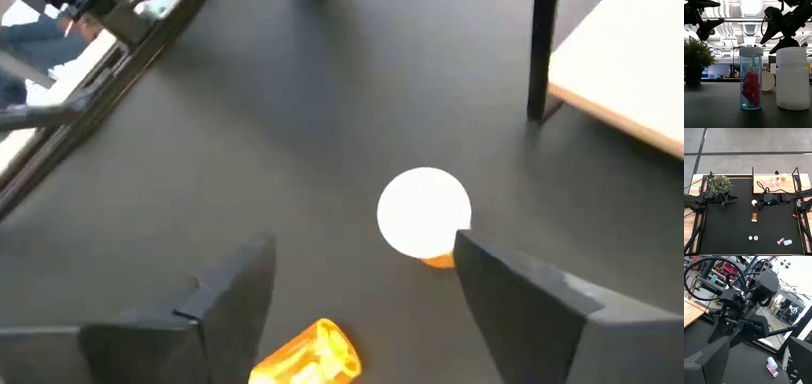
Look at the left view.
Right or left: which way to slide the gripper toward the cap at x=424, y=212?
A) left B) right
B)

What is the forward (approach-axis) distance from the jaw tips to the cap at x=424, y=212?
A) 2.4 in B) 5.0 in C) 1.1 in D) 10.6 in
A)

